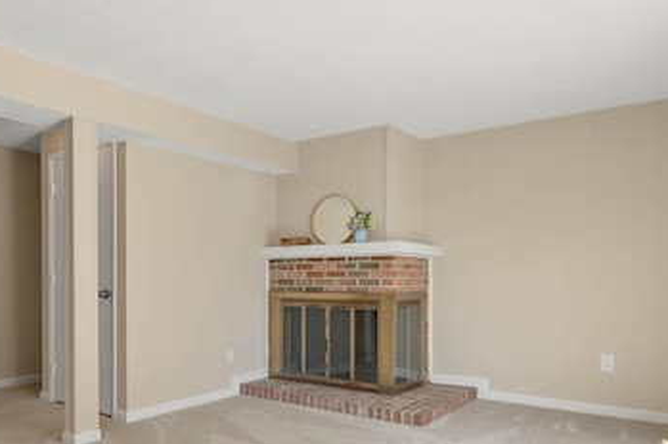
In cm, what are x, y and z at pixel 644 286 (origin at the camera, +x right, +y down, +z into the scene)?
(212, 47, 442)

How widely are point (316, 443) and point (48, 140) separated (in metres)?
3.28

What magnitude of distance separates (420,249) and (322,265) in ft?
2.64

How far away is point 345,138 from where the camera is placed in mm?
5092

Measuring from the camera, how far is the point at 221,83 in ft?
12.1

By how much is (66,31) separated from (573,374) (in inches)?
162

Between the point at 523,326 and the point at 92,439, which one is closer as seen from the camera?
the point at 92,439

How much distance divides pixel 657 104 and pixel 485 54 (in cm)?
172

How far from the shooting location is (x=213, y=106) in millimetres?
4163

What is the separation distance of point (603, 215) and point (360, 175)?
1.80 metres

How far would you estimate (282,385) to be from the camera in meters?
4.84

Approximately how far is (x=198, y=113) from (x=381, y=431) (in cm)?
255

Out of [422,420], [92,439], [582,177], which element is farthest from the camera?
[582,177]

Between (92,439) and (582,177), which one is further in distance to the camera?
(582,177)

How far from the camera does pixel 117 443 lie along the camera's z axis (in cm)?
331

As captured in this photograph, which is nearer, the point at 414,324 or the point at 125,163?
the point at 125,163

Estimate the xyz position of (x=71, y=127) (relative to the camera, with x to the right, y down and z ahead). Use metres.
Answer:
(-1.57, -0.57, 3.40)

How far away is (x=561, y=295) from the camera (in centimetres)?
469

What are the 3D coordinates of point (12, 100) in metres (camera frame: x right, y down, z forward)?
(-1.73, -0.65, 3.01)

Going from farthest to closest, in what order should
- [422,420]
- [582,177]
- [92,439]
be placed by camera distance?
[582,177], [422,420], [92,439]

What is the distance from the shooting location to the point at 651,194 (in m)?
4.45

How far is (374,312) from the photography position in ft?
15.5

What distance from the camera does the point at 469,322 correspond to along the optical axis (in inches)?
198
